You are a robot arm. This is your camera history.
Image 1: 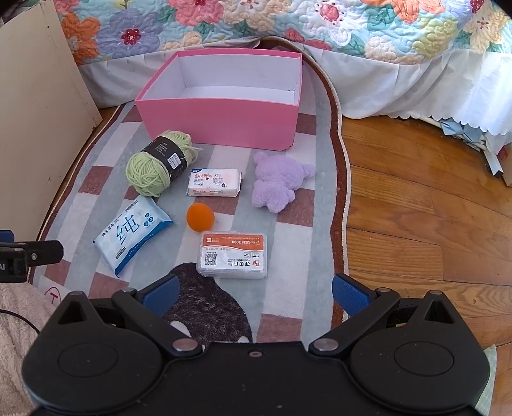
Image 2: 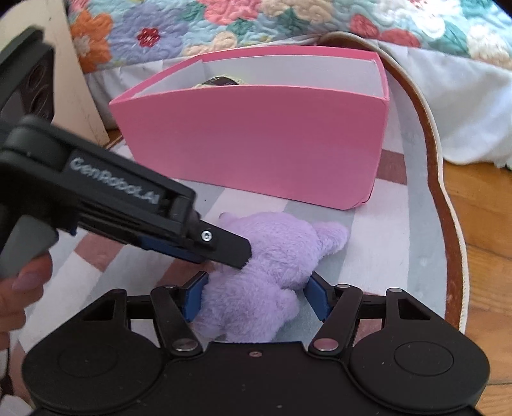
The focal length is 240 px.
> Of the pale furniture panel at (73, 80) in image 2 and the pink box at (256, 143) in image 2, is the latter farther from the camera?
Nope.
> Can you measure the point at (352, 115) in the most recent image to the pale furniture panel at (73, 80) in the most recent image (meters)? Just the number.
0.473
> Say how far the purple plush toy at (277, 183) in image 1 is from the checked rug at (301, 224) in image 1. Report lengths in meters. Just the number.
0.072
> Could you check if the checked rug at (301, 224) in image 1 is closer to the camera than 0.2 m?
Nope.
